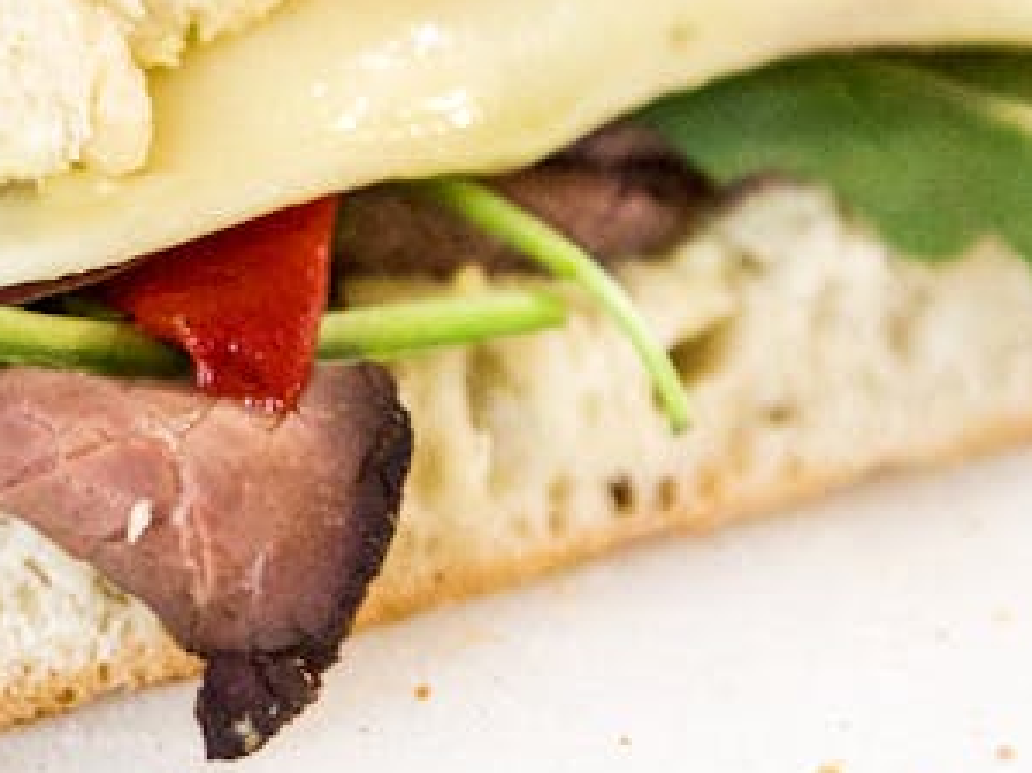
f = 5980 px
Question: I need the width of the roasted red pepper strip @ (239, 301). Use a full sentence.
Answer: The true width of the roasted red pepper strip @ (239, 301) is 12 millimeters.

